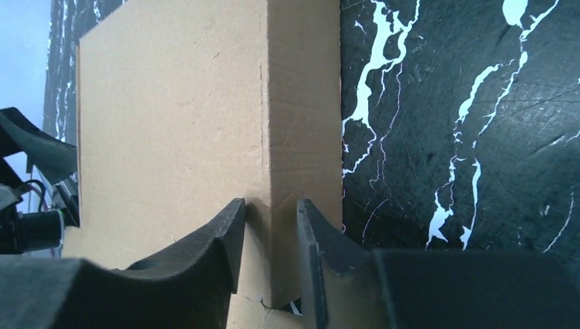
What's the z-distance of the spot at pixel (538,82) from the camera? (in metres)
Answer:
roughly 0.127 metres
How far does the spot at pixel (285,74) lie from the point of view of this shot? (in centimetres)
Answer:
roughly 15.0 centimetres
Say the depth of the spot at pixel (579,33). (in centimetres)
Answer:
roughly 11.9 centimetres
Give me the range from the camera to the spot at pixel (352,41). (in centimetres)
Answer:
roughly 18.1 centimetres
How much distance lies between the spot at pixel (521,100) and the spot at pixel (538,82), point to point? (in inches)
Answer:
roughly 0.3 inches
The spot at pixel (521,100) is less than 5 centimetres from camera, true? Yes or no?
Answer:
no
